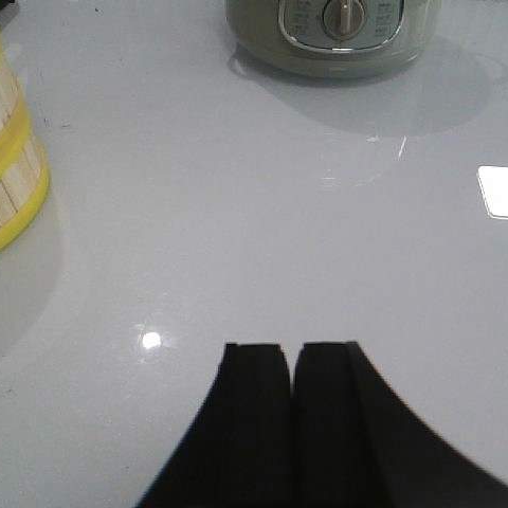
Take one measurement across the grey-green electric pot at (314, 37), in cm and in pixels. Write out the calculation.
Real size ≈ 20.7 cm
Edge pixels: (238, 38), (429, 38)
Size in pixels = 429 − 238 = 191 px
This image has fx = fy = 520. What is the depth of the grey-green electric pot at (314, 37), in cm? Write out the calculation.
Depth = focal length × real size ÷ size in pixels = 520 × 20.7 ÷ 191 = 56.4 cm
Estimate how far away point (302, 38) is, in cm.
52.2
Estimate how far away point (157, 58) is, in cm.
61.2
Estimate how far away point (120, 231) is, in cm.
41.8
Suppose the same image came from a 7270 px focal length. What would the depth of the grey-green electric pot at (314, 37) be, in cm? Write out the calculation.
Depth = focal length × real size ÷ size in pixels = 7270 × 20.7 ÷ 191 = 787.9 cm
